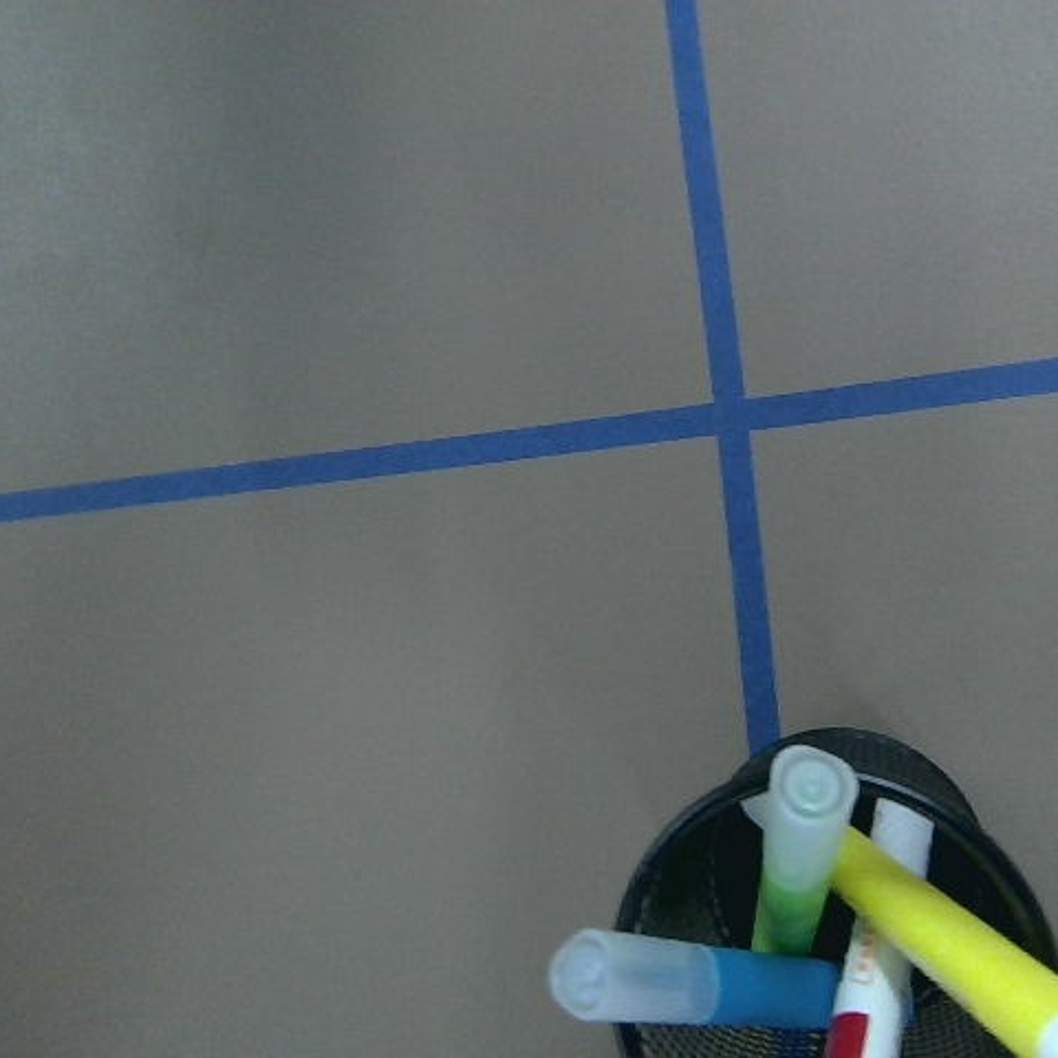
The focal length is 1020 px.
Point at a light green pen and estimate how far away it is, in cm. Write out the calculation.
Pixel: (814, 787)
Endpoints: (763, 845), (835, 857)
Span in the image = √((835 − 763)² + (857 − 845)²) = 73 px
Physical span ≈ 1.4 cm
Distance = focal length × physical span / span in the image = 1020 × 1.4 / 73 = 19.6 cm
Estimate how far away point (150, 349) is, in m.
0.36
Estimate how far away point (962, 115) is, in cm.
30.7
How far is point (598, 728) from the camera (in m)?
0.31
